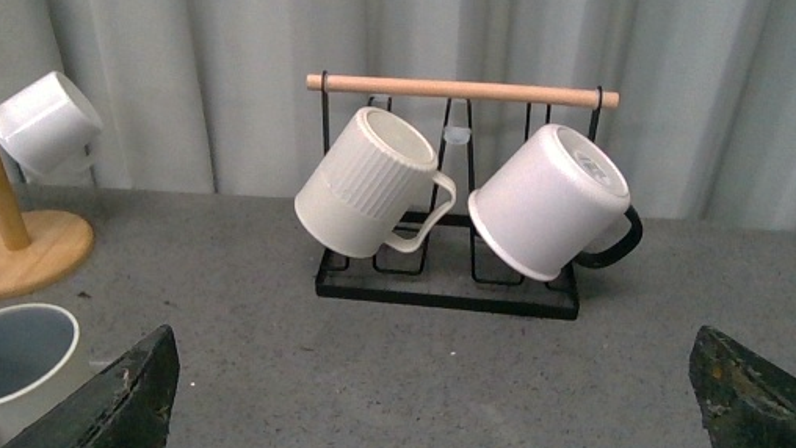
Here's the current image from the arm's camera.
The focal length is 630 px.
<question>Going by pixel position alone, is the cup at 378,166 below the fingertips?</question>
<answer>no</answer>
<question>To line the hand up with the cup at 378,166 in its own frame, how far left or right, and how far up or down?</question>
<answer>0.4 cm left, then 13.8 cm down</answer>
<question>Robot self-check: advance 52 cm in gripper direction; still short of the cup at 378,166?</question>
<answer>no</answer>
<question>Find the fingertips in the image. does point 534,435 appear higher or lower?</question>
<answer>lower</answer>
